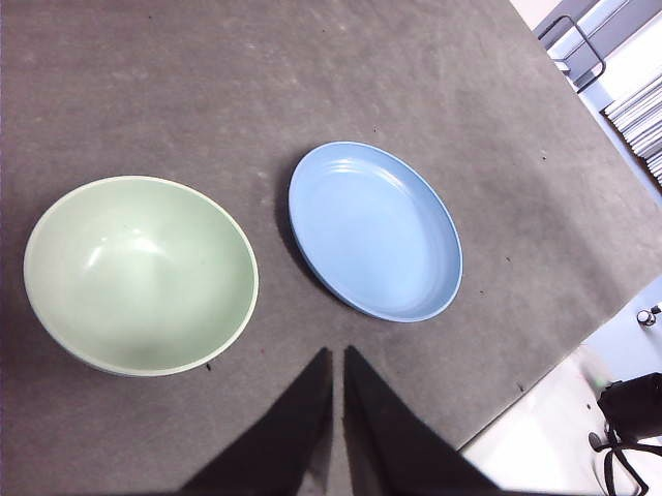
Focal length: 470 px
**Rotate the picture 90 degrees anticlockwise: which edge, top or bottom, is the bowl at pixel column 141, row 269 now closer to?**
bottom

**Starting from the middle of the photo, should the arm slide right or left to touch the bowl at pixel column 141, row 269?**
left

